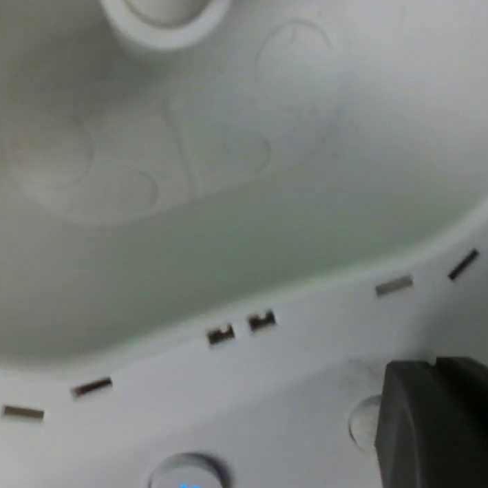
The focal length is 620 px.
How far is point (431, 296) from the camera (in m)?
0.128
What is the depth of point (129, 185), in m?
0.118
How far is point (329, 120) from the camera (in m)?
0.119
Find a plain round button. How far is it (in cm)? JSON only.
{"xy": [361, 425], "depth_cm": 13.1}
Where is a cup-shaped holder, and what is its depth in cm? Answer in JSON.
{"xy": [166, 166], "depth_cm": 11.8}
